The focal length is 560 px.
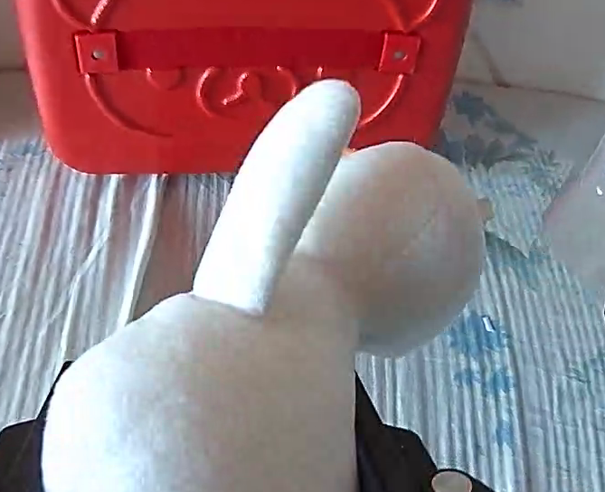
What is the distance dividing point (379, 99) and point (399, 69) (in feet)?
0.084

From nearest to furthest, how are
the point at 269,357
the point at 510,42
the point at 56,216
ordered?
the point at 269,357 < the point at 56,216 < the point at 510,42

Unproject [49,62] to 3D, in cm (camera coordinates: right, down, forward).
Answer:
(-14.7, -11.0, 29.2)

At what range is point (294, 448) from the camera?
0.282ft

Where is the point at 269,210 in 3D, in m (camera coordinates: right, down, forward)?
(-0.006, -0.007, 0.103)

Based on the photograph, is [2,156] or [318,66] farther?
[2,156]

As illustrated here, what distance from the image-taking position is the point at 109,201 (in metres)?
0.391

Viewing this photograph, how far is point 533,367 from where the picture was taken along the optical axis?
1.143 feet

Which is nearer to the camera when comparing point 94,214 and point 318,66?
point 318,66

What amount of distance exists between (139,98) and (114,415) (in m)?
0.279

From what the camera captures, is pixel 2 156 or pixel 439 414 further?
pixel 2 156

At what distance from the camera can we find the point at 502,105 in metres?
0.527

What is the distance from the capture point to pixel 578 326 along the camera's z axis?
373 mm

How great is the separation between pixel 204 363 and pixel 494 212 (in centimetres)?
38.6

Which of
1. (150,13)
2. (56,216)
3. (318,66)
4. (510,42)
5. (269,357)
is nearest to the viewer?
(269,357)

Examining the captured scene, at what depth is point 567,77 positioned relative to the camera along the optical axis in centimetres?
53.8

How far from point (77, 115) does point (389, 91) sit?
0.202 meters

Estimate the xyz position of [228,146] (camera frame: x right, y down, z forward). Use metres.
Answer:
(-0.049, -0.066, 0.364)

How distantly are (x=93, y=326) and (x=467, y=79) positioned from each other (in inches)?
16.90

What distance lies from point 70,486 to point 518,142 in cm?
49.9

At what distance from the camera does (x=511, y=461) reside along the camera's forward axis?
30.6 centimetres

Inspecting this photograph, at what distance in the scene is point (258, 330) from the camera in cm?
9.8

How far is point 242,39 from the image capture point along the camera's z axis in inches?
11.96
